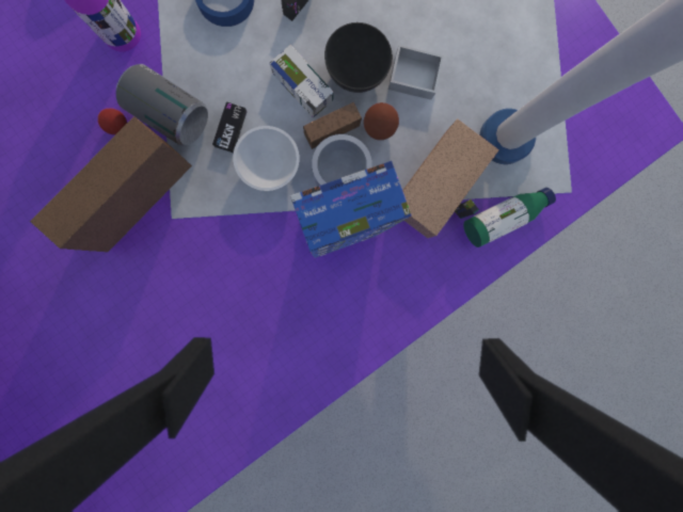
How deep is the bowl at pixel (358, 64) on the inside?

4.6cm

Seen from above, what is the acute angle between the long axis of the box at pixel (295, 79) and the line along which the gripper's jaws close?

47 degrees

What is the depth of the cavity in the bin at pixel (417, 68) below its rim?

2.1cm

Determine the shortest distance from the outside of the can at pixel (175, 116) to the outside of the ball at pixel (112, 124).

0.9cm

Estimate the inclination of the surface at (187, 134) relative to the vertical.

0 degrees

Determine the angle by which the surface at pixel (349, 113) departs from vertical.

90 degrees

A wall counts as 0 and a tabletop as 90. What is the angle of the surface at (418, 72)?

90 degrees

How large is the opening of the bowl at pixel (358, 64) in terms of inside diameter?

10.2cm

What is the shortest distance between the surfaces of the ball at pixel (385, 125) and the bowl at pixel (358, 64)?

2.3cm

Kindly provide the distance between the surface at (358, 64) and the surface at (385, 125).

13.7cm

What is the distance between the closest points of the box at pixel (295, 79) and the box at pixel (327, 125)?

1.7cm

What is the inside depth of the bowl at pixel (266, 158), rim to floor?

3.4cm

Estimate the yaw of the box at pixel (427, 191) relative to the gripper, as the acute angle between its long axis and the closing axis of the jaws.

54 degrees

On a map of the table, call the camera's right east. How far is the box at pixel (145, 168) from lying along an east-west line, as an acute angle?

47 degrees

